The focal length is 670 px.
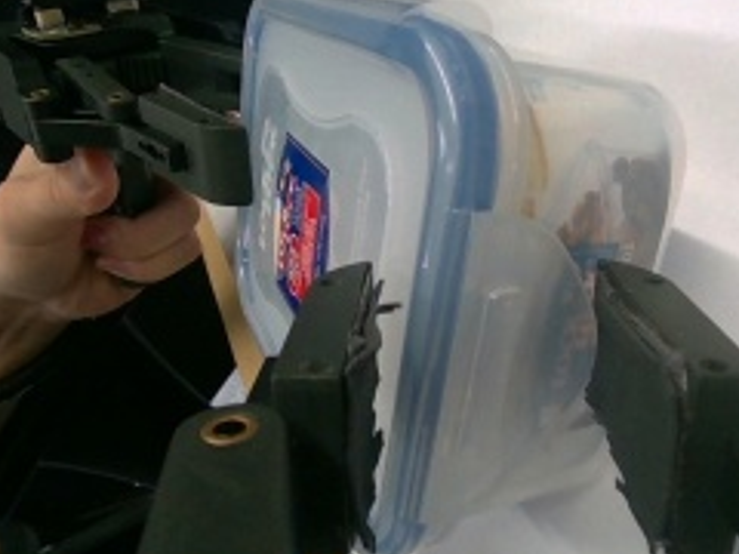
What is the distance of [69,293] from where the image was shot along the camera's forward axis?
299 mm

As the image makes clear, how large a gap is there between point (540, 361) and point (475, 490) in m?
0.021

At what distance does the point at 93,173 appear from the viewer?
0.744ft

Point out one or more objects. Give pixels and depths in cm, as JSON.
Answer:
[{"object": "container", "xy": [454, 189], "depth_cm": 8.1}]

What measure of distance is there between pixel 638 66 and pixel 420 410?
0.133 metres

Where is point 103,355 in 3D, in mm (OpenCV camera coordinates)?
(-160, 48, 419)

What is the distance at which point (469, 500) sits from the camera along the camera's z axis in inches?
3.82

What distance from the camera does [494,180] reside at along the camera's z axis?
0.266 feet

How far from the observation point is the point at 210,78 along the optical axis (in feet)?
0.775

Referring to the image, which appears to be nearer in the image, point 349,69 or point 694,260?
point 349,69

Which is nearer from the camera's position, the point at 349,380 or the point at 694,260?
the point at 349,380

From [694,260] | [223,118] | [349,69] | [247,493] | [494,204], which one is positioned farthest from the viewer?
[223,118]

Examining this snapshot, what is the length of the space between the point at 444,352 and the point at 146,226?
217 millimetres

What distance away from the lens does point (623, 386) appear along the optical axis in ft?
0.271

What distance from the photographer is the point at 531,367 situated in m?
0.093

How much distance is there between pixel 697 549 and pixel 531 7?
0.660ft

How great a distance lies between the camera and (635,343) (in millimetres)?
78

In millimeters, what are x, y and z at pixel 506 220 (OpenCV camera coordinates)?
(17, -7, 82)
